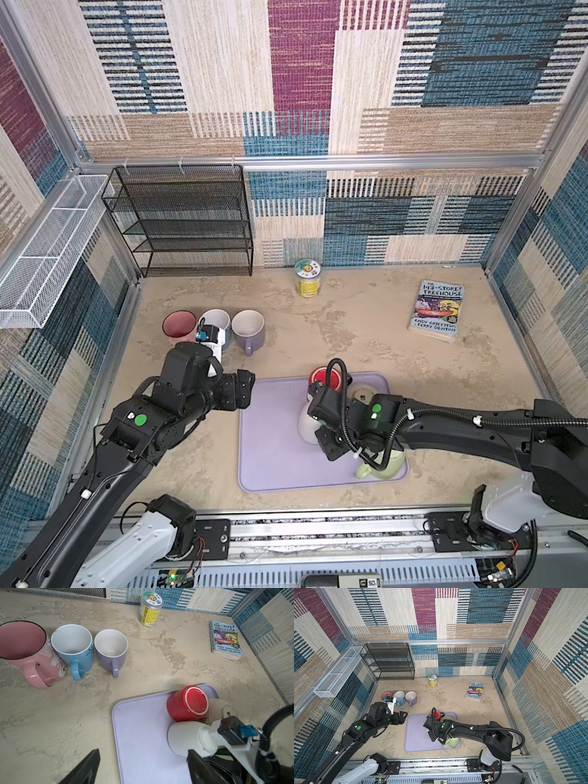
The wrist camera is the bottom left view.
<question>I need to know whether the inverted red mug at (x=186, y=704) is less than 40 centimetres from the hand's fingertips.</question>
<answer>yep</answer>
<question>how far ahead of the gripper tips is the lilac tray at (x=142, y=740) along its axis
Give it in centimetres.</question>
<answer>about 13.8 centimetres</answer>
